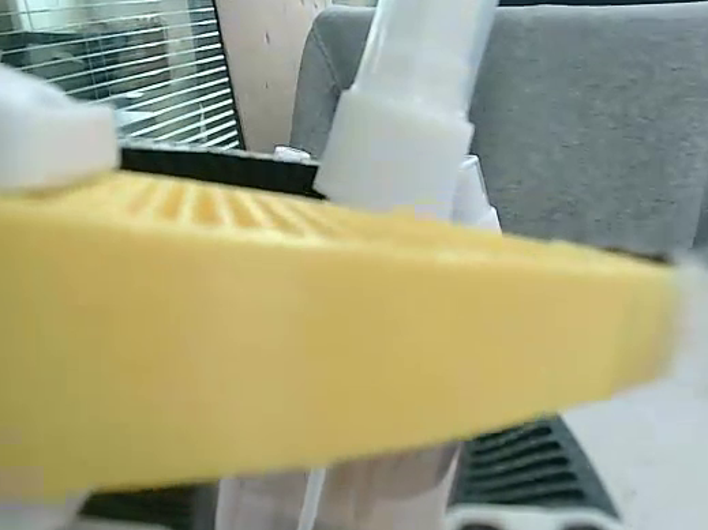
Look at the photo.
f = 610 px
Guess how far the spot at pixel <540, 19> is from the lens. Roughly is fine. Tell me briefly.
Answer: Its depth is about 44 centimetres.
Give me the range from the camera to the spot at pixel <685, 453>. Roughly is fine. Tell me briefly.
Answer: Approximately 31 centimetres.
What's farther from the viewpoint: the spot at pixel <292, 61> or the spot at pixel <662, 191>? Tell me briefly.
Answer: It would be the spot at pixel <292, 61>.
Which one's nearer, the spot at pixel <415, 66> or the spot at pixel <523, 42>? Tell me briefly.
Answer: I'd say the spot at pixel <415, 66>.
the depth at the spot at pixel <504, 482>? Roughly is fine. Tell me briefly.
Answer: I'd estimate 9 centimetres.
I'd like to know the distance between the spot at pixel <662, 191> and the spot at pixel <504, 482>. Roughly is fine. Tell me briefly.
Answer: They're about 42 centimetres apart.
